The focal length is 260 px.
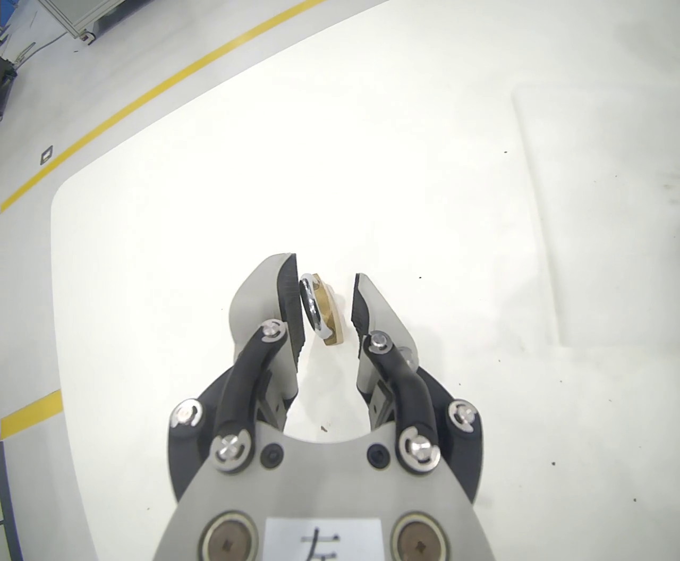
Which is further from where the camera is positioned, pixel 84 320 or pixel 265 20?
pixel 265 20

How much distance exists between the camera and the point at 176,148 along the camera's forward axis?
257 millimetres

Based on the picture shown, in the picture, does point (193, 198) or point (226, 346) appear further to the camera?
point (193, 198)

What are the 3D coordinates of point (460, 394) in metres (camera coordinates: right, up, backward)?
(0.083, -0.073, -0.159)

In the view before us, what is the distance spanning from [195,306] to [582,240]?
293 mm

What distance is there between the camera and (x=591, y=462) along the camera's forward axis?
0.135m

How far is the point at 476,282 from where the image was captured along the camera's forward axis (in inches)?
6.73

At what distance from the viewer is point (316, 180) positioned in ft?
0.704

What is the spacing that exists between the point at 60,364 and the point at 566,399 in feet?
1.367

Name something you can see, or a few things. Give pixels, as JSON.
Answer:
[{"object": "small brass lock", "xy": [321, 313]}]

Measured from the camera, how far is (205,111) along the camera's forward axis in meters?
0.260

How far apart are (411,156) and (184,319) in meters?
0.231

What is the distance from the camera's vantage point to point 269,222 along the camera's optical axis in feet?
0.707

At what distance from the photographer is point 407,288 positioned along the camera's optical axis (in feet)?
0.591

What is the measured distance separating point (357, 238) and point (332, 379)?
0.105 meters

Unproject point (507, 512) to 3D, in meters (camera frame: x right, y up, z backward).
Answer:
(0.107, -0.141, -0.140)

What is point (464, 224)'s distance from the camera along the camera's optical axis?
0.181m

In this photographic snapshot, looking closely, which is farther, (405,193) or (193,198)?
(193,198)
